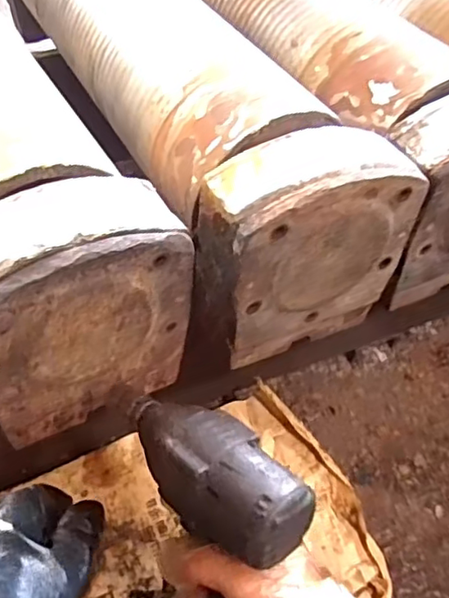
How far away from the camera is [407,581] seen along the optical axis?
0.82 m

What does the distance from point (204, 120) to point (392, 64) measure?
0.19m

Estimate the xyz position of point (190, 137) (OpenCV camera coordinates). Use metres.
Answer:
(-0.028, -0.130, 0.478)

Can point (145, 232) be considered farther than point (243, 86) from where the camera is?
No

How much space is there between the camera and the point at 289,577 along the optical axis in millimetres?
361

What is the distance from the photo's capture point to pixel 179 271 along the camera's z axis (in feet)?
1.31

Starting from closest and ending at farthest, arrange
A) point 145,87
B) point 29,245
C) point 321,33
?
point 29,245 < point 145,87 < point 321,33

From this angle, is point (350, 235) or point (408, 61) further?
point (408, 61)

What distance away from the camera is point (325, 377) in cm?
103.5

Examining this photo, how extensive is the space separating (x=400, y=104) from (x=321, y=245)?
17.1cm

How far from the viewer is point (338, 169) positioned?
0.43 m

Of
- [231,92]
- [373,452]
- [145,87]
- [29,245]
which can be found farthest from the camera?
[373,452]

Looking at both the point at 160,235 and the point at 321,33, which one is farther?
the point at 321,33

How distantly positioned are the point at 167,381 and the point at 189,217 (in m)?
0.14

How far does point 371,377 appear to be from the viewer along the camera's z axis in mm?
1050

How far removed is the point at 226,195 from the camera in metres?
0.42

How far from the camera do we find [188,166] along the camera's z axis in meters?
0.48

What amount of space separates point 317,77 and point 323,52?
0.03 meters

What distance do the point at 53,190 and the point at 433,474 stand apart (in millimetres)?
787

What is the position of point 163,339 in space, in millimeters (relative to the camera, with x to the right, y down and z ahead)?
(-47, 31, 451)

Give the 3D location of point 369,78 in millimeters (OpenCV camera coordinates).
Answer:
(128, -197, 549)

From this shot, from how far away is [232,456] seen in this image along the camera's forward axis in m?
0.36

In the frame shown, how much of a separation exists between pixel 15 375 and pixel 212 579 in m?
0.18
